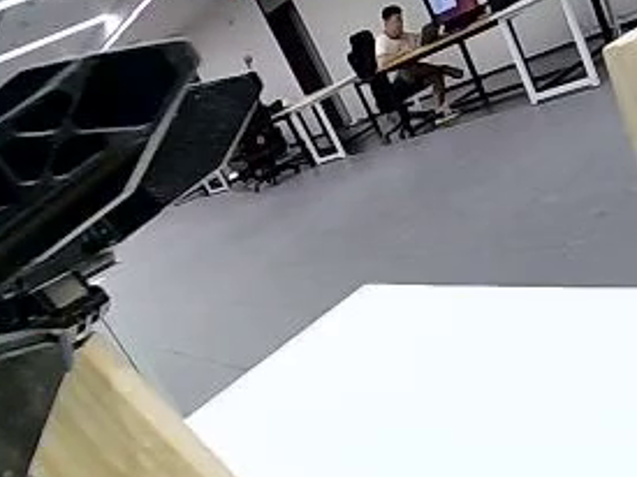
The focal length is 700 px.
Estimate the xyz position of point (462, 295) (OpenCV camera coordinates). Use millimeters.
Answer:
(145, 57, 694)

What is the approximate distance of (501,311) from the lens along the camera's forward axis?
2.012 feet

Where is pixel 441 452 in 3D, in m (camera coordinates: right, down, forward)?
(0.084, 0.147, 0.463)

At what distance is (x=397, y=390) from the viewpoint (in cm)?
57.6

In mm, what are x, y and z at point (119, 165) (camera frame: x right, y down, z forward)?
(-37, -13, 142)

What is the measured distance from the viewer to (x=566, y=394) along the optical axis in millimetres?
448

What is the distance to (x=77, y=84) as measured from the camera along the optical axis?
0.139 metres

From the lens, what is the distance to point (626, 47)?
0.476ft

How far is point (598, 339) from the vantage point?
488 mm

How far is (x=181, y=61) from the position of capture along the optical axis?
0.460 feet

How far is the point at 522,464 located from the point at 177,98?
0.347 meters

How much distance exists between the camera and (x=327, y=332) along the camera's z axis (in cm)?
78.7

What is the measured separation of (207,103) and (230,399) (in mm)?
620

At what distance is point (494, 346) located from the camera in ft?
1.846
